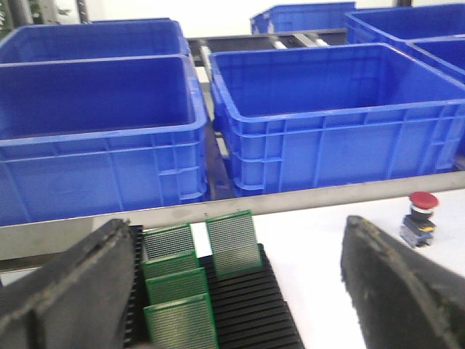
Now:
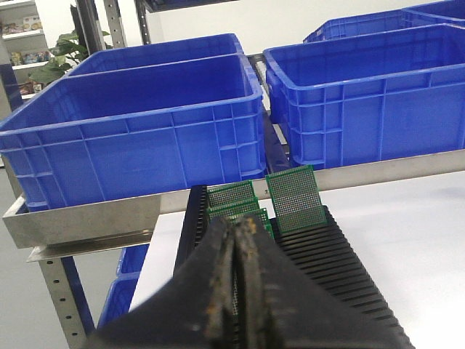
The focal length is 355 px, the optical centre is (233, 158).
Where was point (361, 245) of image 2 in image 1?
[292, 285]
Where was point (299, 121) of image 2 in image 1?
[241, 149]
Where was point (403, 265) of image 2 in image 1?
[328, 310]
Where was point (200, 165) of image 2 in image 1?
[138, 188]
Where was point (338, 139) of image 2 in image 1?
[277, 168]
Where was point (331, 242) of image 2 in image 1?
[264, 291]
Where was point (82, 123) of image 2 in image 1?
[2, 145]
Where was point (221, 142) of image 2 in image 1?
[161, 167]
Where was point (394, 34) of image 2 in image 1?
[338, 50]
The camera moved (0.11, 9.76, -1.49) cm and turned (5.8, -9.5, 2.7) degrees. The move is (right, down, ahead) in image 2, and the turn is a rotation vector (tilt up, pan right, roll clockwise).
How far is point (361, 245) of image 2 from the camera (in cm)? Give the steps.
Match in image 1: (292, 285)
Lens distortion: small
Without the rotation = (292, 285) rotated by (-5.8, 9.5, -2.7) degrees = (366, 330)
Parallax in y = 330 - 245 = 85 px
Pixels from centre = 330 - 158 = 172 px
Depth = (focal length * move down - pixels from centre * move ahead) / parallax = (355 * 9.76 - 172 * (-1.49)) / 85 = (3464.8 - (-256.28)) / 85 = 3721.08 / 85 = 43.8 cm
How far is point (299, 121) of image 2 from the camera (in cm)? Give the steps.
Match in image 1: (241, 149)
Lens distortion: small
Without the rotation = (241, 149) rotated by (-5.8, 9.5, -2.7) degrees = (301, 183)
Parallax in y = 183 - 121 = 62 px
Pixels from centre = 183 - 158 = 25 px
Depth = (focal length * move down - pixels from centre * move ahead) / parallax = (355 * 9.76 - 25 * (-1.49)) / 62 = (3464.8 - (-37.25)) / 62 = 3502.05 / 62 = 56.5 cm
